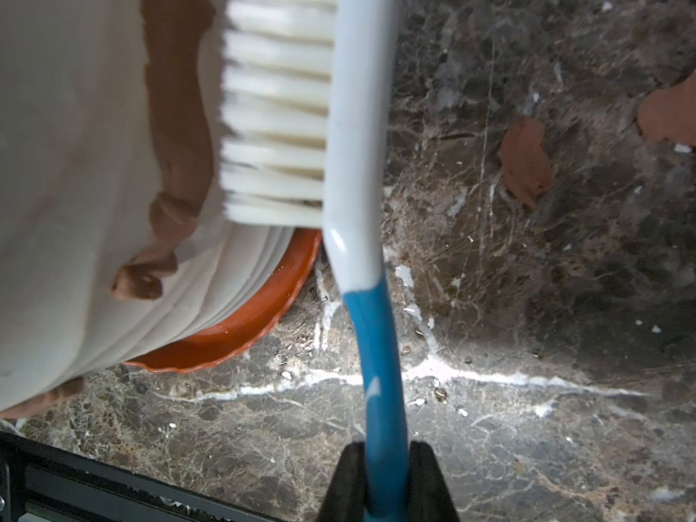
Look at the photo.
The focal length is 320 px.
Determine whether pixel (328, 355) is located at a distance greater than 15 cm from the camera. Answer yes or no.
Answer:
Yes.
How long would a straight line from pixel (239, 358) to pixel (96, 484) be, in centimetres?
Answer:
16.2 cm.
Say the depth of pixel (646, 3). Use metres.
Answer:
0.131 m.
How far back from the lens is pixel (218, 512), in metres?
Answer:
0.223 m.
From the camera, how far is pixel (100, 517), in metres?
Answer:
0.257 m.
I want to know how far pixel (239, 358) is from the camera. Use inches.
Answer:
8.2 in.
